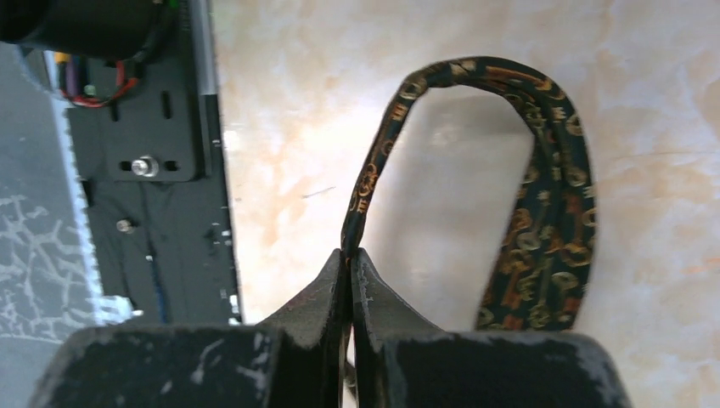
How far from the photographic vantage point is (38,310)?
291 mm

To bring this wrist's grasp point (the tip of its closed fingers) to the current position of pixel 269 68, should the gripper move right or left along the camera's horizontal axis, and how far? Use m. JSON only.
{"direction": "left", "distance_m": 0.045}

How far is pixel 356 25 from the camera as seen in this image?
17.9 cm

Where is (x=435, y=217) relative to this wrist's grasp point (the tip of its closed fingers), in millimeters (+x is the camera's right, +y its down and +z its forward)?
(42, -15, 38)

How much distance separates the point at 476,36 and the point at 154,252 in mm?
233

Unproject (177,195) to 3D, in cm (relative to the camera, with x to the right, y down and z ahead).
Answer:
(-11.5, -0.7, 23.1)

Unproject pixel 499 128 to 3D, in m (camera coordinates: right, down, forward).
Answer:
(0.064, -0.036, 0.169)

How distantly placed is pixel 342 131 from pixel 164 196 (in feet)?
0.419

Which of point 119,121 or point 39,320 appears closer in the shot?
point 119,121

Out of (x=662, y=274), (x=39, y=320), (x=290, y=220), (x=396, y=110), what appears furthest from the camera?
(x=39, y=320)

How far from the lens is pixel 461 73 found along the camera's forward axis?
0.131 m

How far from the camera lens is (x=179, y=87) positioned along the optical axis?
0.205 meters

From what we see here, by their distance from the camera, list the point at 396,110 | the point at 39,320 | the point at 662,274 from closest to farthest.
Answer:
the point at 396,110, the point at 662,274, the point at 39,320

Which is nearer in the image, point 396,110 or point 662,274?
point 396,110

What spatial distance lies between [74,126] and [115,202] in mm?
57

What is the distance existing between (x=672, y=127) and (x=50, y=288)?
15.86 inches

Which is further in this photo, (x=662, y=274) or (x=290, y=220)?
(x=290, y=220)

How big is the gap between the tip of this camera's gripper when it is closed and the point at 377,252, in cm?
5.4

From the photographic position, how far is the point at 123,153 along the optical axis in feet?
0.743

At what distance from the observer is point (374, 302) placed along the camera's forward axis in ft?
0.298

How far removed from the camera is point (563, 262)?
0.153 m

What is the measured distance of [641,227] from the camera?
0.525ft

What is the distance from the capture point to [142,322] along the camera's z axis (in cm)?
26.0

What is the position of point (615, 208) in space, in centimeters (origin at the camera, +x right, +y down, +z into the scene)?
(11.3, 0.1, 16.2)

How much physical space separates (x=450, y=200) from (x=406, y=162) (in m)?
0.029

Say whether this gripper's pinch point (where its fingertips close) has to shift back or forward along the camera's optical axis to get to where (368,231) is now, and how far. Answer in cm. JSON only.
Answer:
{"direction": "forward", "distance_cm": 5.1}

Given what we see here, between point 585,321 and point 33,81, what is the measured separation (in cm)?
36.0
